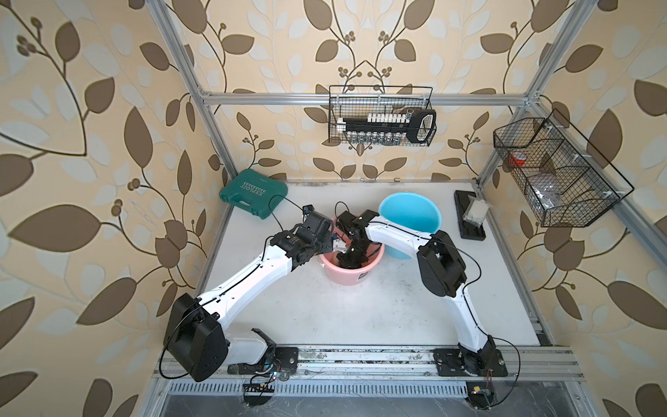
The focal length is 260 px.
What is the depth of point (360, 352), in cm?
77.2
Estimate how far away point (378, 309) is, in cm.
85.6
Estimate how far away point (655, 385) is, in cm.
56.3
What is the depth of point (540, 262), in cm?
89.2
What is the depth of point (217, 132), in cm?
104.2
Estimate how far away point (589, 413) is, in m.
0.68
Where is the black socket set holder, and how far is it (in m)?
(419, 125), 0.853 m
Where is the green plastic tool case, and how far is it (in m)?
(257, 190), 1.123 m
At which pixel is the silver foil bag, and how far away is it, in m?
(549, 196), 0.734 m
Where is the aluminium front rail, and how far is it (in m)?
(317, 364), 0.756 m
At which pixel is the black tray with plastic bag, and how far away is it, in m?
(472, 211), 1.040 m
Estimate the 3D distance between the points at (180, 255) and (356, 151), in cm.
77.9
